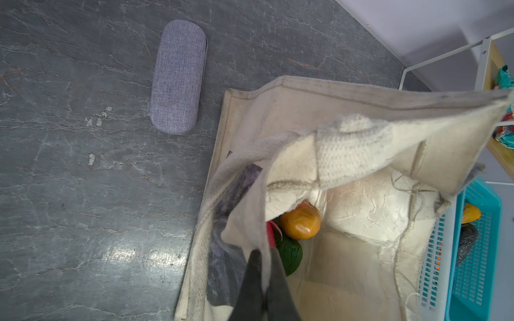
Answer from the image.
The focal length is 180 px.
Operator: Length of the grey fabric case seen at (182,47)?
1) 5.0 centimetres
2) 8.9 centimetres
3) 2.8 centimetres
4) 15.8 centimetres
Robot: 4
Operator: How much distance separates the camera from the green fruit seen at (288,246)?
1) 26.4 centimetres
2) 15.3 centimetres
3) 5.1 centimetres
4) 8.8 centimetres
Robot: 1
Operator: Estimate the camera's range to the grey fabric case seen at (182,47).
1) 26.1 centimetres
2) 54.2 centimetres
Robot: 1
